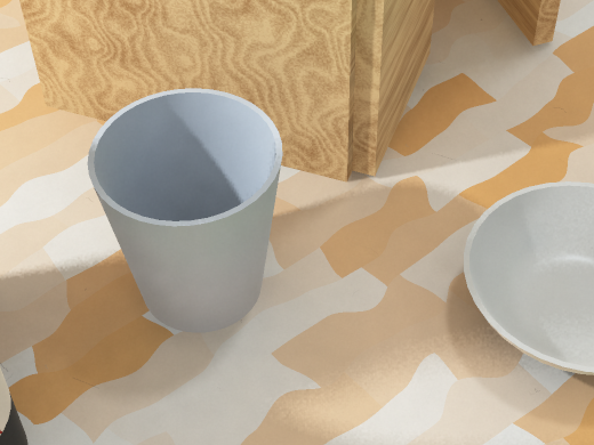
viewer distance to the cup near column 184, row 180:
22.6 inches
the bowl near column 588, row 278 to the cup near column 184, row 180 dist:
8.6 inches
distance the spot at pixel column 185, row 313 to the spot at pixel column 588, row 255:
8.6 inches
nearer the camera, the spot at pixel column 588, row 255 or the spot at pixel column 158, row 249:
the spot at pixel column 158, row 249
